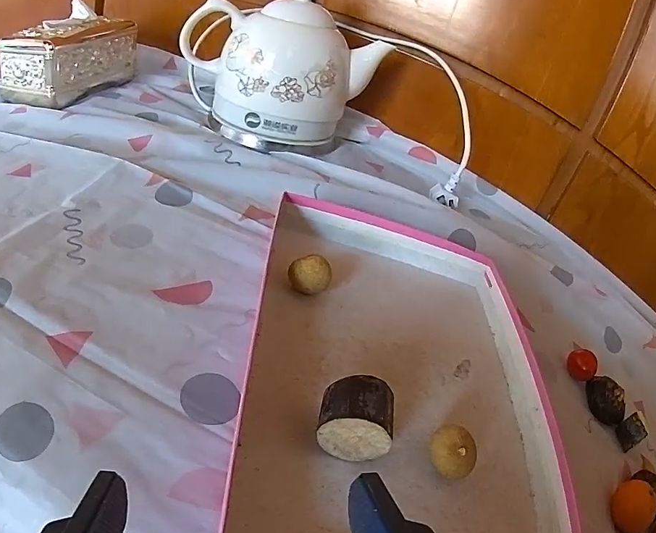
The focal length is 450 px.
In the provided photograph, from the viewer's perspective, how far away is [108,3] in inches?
24.04

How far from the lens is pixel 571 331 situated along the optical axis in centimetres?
41.5

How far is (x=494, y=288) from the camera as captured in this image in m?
0.348

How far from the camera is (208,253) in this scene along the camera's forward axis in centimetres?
30.1

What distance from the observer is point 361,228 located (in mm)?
353

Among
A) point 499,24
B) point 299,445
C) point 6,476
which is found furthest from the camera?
point 499,24

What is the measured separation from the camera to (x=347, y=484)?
192mm

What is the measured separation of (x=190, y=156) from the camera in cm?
40.5

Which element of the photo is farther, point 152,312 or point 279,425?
point 152,312

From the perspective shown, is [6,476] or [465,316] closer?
[6,476]

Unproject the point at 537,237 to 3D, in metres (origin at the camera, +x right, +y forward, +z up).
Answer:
(0.270, 0.529, 0.048)

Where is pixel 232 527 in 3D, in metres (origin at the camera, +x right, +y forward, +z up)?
(-0.036, 0.157, -0.106)

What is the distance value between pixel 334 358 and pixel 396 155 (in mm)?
373

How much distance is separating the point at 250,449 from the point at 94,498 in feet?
0.375

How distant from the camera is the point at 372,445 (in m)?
0.191

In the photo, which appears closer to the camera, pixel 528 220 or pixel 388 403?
pixel 388 403

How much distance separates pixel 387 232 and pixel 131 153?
251 millimetres

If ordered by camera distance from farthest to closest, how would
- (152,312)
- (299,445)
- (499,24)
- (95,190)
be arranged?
(499,24)
(95,190)
(152,312)
(299,445)

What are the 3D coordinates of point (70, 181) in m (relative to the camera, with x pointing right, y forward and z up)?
(-0.209, 0.326, 0.081)

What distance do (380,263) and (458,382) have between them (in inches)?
4.49

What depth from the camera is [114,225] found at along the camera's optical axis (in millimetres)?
296

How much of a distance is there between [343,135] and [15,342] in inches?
18.61

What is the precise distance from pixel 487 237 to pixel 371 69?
22.5 centimetres
